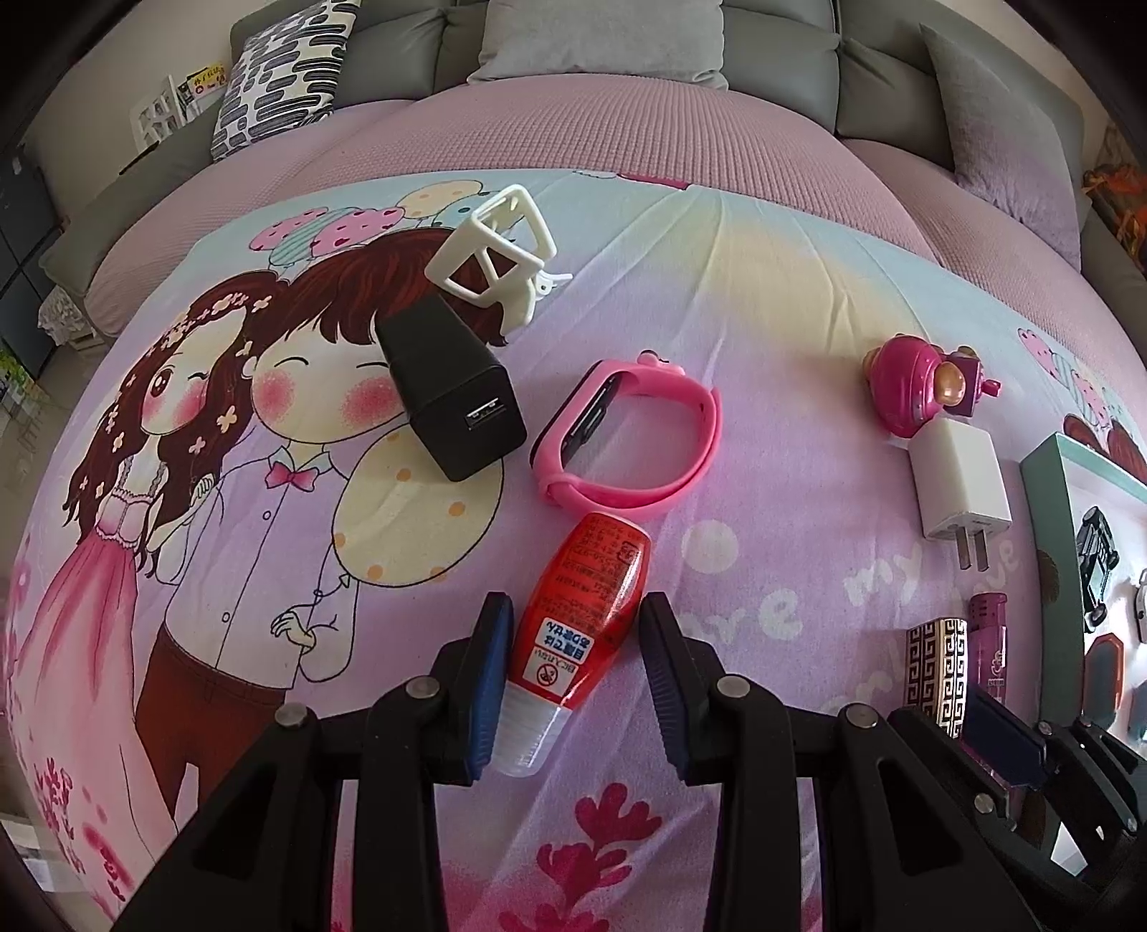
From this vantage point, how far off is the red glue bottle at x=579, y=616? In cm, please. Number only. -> 11.0
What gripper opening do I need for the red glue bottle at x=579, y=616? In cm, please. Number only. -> 2.6
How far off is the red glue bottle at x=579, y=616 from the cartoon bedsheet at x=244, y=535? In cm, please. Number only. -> 13.4
